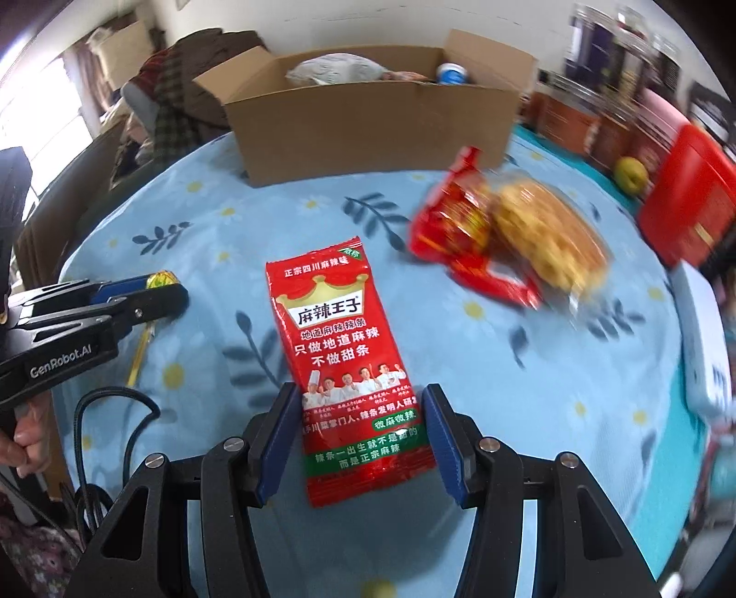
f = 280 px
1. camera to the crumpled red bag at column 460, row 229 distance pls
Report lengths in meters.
Around 0.144 meters.
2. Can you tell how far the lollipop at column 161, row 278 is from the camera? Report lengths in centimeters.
Around 14.5 centimeters.
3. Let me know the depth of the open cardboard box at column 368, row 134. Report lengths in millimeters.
Around 183 millimeters.
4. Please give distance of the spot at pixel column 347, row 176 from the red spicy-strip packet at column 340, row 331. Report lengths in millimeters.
Around 152 millimeters.
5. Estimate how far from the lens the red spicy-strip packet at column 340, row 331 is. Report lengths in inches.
Around 5.1 inches.
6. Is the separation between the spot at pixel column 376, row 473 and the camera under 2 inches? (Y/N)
N.
